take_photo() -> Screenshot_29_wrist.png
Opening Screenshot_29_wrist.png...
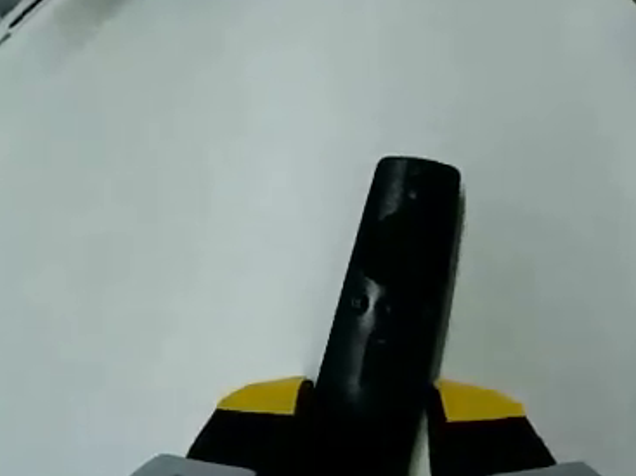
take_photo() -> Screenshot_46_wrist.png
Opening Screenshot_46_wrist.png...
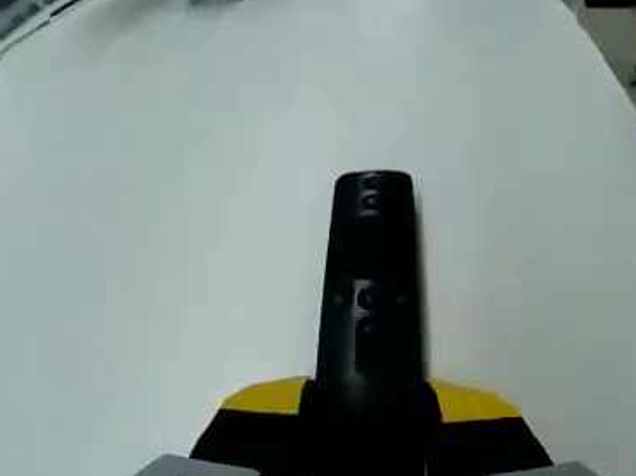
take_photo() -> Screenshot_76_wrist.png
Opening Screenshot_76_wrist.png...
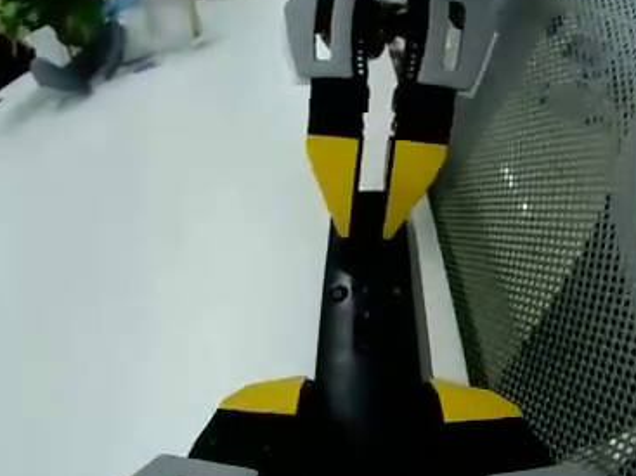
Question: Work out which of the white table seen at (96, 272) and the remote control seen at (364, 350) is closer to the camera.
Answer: The remote control.

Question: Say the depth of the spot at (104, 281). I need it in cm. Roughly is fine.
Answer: 18 centimeters.

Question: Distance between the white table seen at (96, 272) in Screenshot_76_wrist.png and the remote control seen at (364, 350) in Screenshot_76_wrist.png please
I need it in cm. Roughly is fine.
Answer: 16 centimeters.

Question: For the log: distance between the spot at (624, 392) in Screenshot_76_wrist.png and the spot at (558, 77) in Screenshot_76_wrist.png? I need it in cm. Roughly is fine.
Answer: 16 centimeters.

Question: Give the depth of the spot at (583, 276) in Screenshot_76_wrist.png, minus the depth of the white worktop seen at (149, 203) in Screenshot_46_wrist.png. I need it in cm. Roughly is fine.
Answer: -7 centimeters.

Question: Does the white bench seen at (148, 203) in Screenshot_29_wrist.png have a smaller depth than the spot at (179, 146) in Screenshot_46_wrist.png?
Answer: Yes.

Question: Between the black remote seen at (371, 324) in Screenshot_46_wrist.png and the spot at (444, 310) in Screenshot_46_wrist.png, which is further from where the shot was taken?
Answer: The spot at (444, 310) in Screenshot_46_wrist.png.

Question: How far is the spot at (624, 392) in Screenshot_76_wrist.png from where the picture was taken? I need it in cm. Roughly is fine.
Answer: 10 centimeters.

